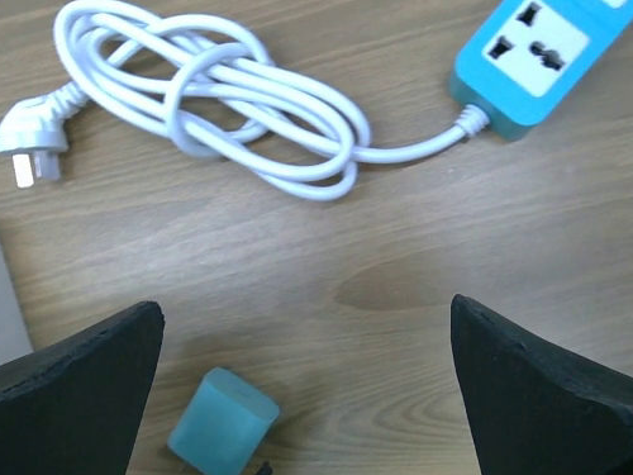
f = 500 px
Query: What depth does the camera see the spot at pixel (139, 251) at (mm)? No need to be exact. Number only.
Result: 286
Query: Report the point-to-point distance between the spot at pixel (388, 114) and the blue power strip at (572, 17). (Unit: mm) No need to be exact. Number only.
Result: 93
Query: The spot at pixel (518, 65) or the spot at pixel (388, 114), which one's closer?
Result: spot at pixel (518, 65)
Query: How far would I have to move to get from the spot at pixel (472, 449) to the spot at pixel (152, 294) in a straight line (mm)? No need to be exact. Number only.
Result: 193
Query: Which object has the greater depth, the blue power strip at (572, 17) or the spot at pixel (152, 294)?
Result: spot at pixel (152, 294)
Query: How far is the spot at pixel (472, 449) from me, looking through this camera (mm)? No need to be exact. Number only.
Result: 256
